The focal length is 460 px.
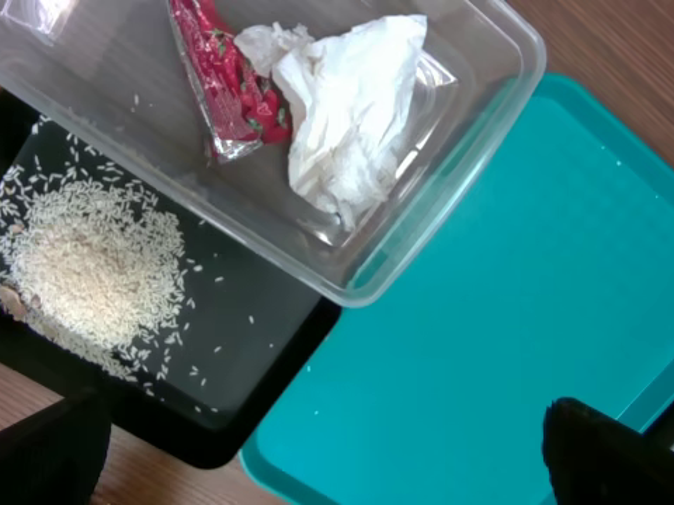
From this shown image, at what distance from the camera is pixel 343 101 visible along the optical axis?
29.7 cm

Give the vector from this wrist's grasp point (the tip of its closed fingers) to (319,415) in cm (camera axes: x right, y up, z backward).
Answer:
(-1.3, -10.9, -30.3)

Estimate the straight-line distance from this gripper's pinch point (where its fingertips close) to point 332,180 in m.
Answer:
0.24

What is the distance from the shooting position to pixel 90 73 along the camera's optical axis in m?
0.32

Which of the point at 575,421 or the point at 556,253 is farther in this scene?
the point at 556,253

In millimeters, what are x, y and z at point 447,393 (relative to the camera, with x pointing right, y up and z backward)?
(97, -125, -404)

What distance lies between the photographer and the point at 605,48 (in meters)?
0.35

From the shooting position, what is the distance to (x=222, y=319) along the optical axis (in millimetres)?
372

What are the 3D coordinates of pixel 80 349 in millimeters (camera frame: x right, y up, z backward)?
(-210, -80, -366)

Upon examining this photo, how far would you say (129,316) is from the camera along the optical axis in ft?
1.19

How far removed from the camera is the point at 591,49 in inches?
13.86

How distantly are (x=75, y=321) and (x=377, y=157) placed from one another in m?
0.27

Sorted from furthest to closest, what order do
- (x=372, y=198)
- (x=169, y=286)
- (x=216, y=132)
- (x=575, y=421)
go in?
1. (x=169, y=286)
2. (x=372, y=198)
3. (x=216, y=132)
4. (x=575, y=421)

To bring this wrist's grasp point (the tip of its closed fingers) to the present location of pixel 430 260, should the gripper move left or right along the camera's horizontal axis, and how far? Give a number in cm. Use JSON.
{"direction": "right", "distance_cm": 7.9}

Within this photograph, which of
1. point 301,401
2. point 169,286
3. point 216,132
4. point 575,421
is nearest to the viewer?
point 575,421

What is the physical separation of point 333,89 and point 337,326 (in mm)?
188

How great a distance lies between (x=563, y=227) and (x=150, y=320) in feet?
1.14

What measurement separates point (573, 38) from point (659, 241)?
0.607ft

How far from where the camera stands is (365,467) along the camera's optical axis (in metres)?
0.41

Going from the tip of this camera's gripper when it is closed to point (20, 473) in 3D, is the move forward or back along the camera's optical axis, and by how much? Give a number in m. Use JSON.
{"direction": "back", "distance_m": 0.027}

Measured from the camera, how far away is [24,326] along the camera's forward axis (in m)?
0.36

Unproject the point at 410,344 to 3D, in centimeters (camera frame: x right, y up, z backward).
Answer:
(6.3, -7.9, -39.1)

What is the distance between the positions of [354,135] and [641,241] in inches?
10.53

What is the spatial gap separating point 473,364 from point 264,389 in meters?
0.18

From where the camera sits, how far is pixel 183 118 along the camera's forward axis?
1.091ft

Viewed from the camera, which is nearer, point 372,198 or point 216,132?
point 216,132

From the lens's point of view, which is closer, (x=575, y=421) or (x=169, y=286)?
(x=575, y=421)
